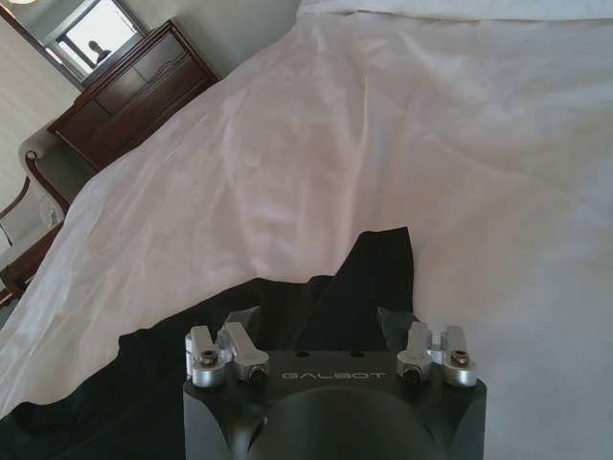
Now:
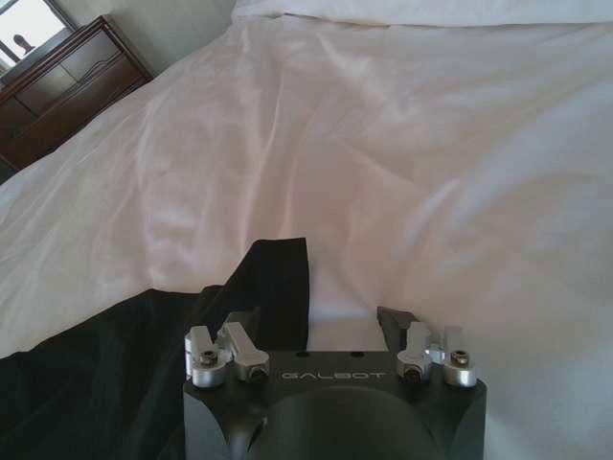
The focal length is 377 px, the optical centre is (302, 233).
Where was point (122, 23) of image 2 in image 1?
[187, 25]
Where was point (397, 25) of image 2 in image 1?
[489, 20]
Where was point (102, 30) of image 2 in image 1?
[170, 32]
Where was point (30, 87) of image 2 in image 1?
[107, 89]
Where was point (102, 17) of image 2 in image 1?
[170, 20]
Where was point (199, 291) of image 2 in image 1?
[306, 281]
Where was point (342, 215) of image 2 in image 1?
[450, 211]
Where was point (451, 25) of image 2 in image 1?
[553, 18]
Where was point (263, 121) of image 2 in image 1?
[352, 120]
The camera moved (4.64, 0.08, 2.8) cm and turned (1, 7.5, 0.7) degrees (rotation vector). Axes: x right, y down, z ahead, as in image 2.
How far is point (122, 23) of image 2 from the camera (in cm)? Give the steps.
In image 1: (187, 25)
Lens distortion: small
Corrected for the turn = (187, 25) rotated by (-1, -7.5, -0.7) degrees = (129, 25)
Shift in x = 129 - 122 = 7 px, too small to triangulate
Estimated depth ≈ 274.0 cm
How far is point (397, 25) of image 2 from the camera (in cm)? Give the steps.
In image 1: (489, 20)
Lens distortion: small
Corrected for the turn = (489, 20) rotated by (-1, -7.5, -0.7) degrees = (427, 38)
Shift in x = 427 - 397 = 30 px
Pixels from centre = 427 - 302 = 125 px
Depth = (focal length * move right - pixels from centre * move ahead) / shift = (377 * 4.64 - 125 * 2.8) / 30 = (1749.28 - 350) / 30 = 1399.28 / 30 = 46.6 cm
